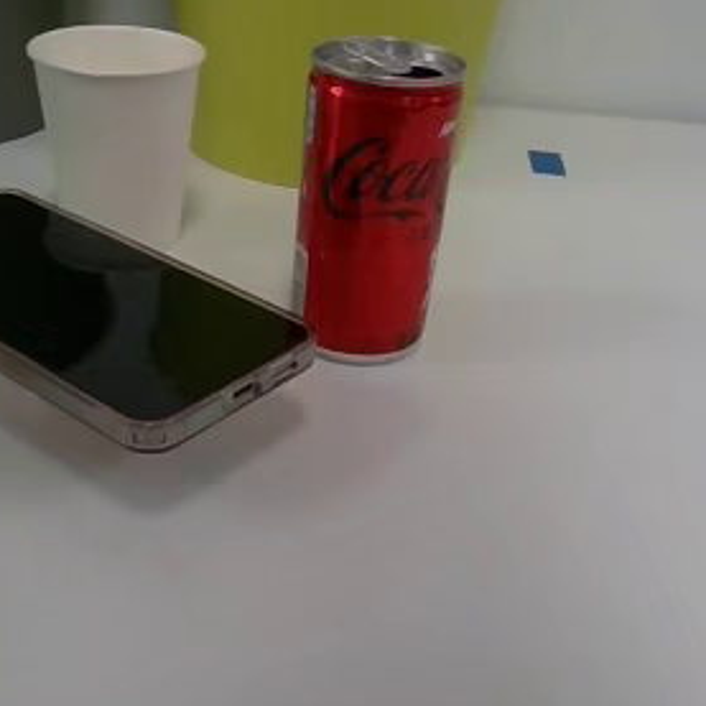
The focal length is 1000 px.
### I want a half-size crop that excludes the white paper cup. Which half do I discard, right or left?
[A] right
[B] left
[B] left

### If a horizontal line sweeps up the photo from its bottom edge, which would it touch first, the phone or the white paper cup?
[A] the phone
[B] the white paper cup
[A] the phone

